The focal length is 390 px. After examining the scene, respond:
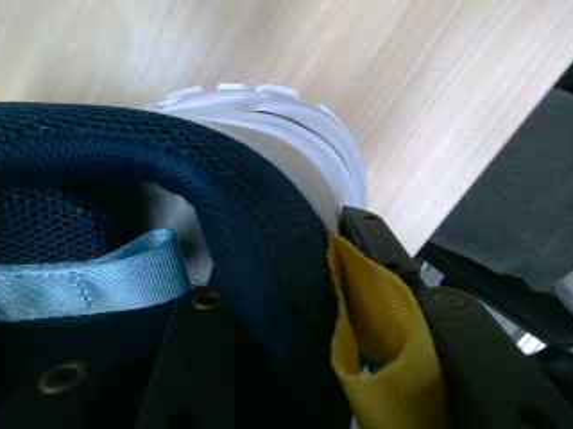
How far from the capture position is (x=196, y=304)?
0.074 metres

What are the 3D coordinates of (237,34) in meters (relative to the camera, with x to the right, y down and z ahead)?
(-0.030, -0.109, 0.234)

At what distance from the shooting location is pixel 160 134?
0.079m

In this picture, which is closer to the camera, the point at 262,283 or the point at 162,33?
the point at 262,283

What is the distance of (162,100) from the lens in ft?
0.790

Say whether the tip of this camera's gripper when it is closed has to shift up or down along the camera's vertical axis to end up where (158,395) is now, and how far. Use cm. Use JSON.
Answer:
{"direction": "down", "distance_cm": 1.8}

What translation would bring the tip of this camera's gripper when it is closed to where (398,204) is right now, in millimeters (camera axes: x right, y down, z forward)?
(73, -14, 160)

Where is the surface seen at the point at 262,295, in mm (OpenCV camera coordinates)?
(-5, 15, 71)

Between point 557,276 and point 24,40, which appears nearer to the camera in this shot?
point 24,40

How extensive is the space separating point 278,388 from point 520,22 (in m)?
0.272

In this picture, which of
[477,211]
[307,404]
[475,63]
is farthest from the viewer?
[477,211]

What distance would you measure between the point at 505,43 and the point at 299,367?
0.260 m

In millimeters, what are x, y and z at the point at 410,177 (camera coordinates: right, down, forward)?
(84, -25, 268)

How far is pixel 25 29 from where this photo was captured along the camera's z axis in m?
0.220

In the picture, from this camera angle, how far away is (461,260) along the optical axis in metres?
0.451

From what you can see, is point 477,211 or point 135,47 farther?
point 477,211

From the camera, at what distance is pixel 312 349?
70 millimetres

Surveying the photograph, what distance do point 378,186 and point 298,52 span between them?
10.3cm

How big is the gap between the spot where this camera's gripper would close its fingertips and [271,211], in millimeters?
37

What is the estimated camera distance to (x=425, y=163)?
0.871 feet

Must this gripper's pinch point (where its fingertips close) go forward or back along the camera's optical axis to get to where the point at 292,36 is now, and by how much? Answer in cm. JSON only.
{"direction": "forward", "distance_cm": 12.3}

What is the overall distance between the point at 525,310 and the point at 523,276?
3.21 inches

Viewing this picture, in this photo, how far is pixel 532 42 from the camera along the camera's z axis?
0.814 feet

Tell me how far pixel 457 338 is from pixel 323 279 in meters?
0.026

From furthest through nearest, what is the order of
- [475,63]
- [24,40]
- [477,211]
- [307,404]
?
[477,211]
[475,63]
[24,40]
[307,404]

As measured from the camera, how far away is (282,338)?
0.229ft

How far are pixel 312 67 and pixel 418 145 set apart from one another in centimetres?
8.7
